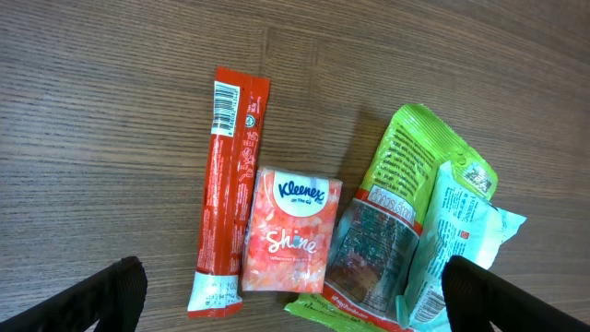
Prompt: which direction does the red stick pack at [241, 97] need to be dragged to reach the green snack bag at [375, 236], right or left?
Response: Right.

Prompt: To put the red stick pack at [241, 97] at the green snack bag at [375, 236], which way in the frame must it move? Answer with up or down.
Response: Down.

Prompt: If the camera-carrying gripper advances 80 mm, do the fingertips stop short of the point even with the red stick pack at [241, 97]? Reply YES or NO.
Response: YES.

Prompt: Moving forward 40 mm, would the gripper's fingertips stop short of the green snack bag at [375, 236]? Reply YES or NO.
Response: YES.

